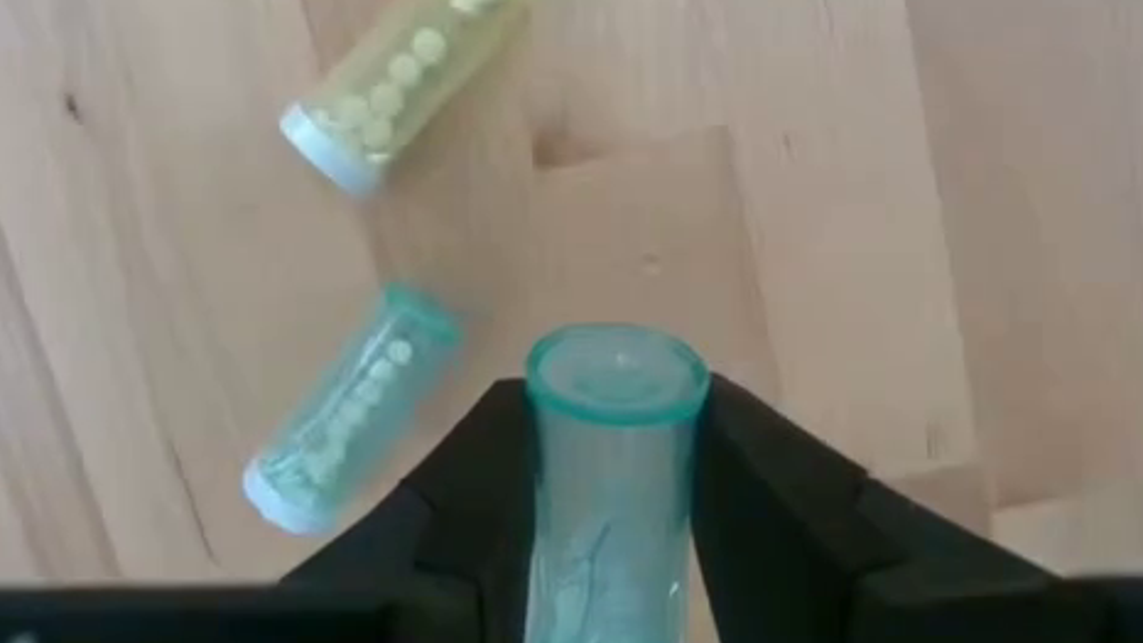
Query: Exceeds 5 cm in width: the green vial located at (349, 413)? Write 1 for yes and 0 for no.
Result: 0
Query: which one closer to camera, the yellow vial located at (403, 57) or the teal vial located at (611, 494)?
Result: The teal vial
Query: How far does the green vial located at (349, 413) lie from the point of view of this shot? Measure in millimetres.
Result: Approx. 214 mm
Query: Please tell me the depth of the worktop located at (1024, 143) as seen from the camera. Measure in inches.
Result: Approx. 7.6 in
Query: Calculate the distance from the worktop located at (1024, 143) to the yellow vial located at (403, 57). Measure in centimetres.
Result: Approx. 15.3 cm
